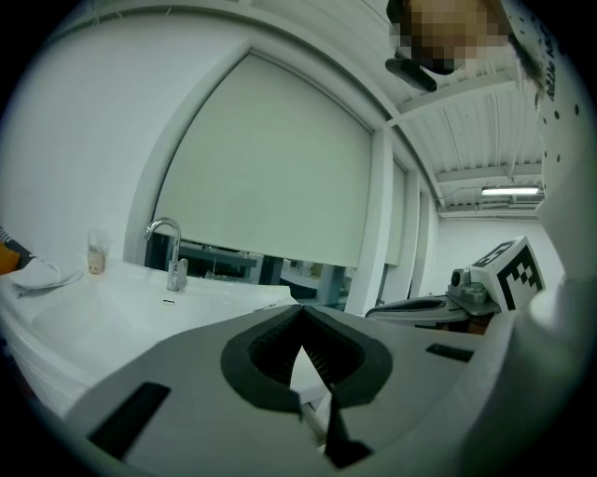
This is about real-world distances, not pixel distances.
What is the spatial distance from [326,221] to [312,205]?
0.166m

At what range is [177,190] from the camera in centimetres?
57.4

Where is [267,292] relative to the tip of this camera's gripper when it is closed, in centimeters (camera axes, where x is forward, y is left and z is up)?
(52.2, 15.7, -20.7)

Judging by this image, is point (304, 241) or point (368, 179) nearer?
point (304, 241)

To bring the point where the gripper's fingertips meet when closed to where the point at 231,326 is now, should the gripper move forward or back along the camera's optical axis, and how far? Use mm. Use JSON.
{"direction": "back", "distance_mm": 45}

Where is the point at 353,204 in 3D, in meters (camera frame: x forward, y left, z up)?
(1.222, -0.495, 0.301)

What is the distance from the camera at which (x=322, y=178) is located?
1026 mm

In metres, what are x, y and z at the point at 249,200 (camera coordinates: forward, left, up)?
(0.773, 0.284, 0.211)

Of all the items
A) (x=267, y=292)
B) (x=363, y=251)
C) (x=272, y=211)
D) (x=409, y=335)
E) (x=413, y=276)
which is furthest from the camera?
(x=413, y=276)

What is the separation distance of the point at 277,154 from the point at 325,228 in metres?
0.630

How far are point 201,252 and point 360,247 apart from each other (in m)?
1.501

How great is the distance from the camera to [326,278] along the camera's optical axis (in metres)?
1.550

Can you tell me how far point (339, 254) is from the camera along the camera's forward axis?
1.161 metres

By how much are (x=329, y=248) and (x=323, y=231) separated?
0.152 metres

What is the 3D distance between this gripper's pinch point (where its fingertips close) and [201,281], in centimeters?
59.4

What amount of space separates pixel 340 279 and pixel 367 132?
1.792 m

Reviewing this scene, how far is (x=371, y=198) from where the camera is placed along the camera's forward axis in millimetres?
1323

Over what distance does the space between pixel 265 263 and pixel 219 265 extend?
0.519 m

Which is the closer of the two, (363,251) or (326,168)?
(326,168)

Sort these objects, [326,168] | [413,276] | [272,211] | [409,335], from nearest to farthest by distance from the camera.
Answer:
[409,335] → [272,211] → [326,168] → [413,276]

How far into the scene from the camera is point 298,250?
37.85 inches

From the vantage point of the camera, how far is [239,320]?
7.4cm

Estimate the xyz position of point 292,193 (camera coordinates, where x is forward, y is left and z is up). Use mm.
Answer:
(906, 43, 292)

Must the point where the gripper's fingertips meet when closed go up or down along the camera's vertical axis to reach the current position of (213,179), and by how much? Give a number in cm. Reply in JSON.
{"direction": "up", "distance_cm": 36.8}

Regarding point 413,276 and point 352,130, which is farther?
point 413,276

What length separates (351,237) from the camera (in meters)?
1.228

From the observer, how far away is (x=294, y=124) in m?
0.874
